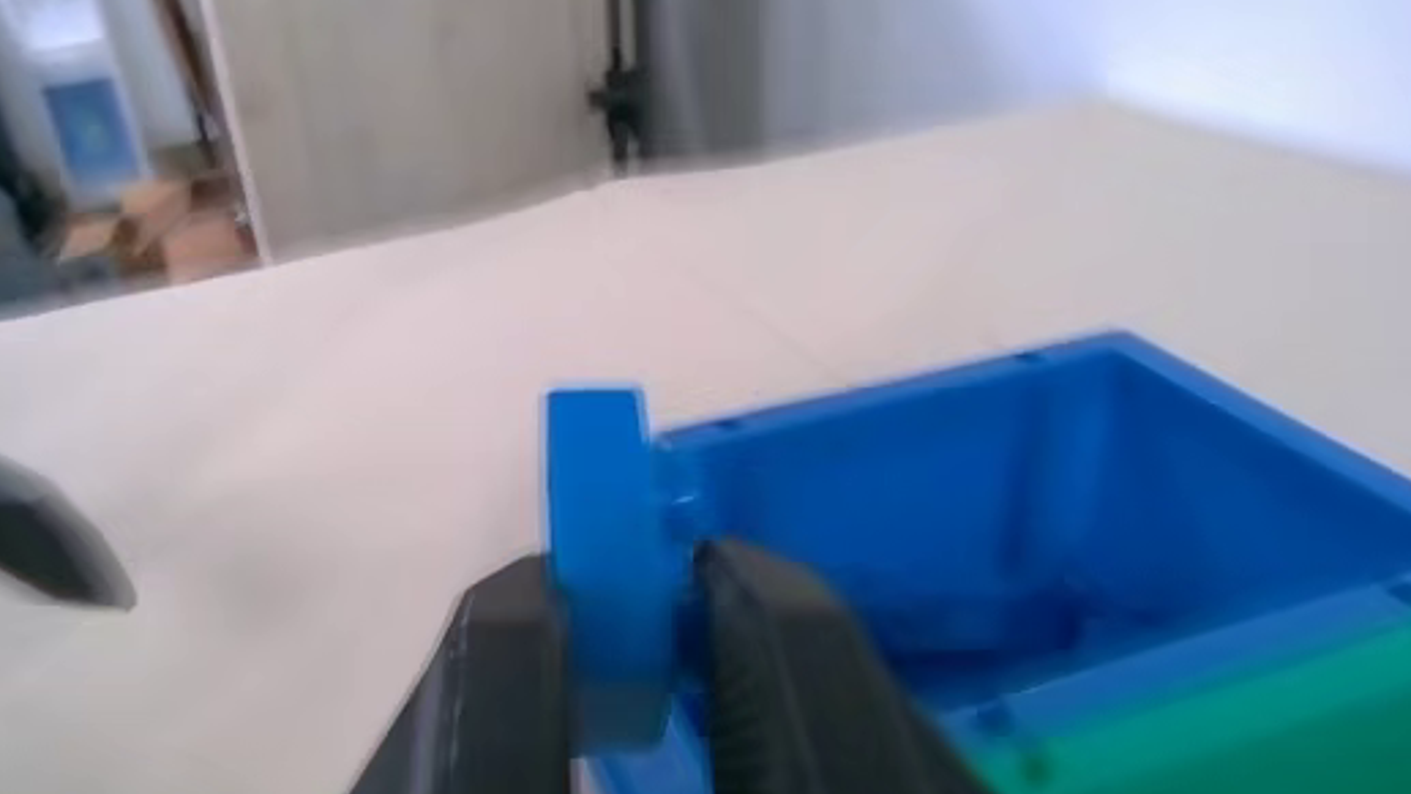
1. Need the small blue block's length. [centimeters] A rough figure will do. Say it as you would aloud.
Three centimetres.
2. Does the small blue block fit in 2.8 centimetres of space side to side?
Yes.
